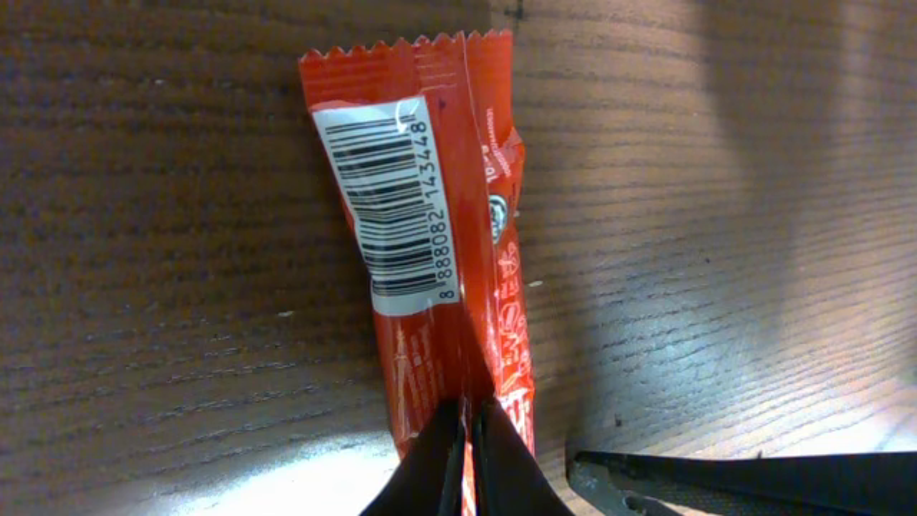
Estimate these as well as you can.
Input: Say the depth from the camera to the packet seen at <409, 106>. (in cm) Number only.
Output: 6.9
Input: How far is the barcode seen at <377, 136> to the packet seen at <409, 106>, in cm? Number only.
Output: 0.6
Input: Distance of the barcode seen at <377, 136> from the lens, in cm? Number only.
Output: 6.9
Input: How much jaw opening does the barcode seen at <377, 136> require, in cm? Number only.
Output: 1.5
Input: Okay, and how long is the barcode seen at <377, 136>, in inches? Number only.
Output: 1.3
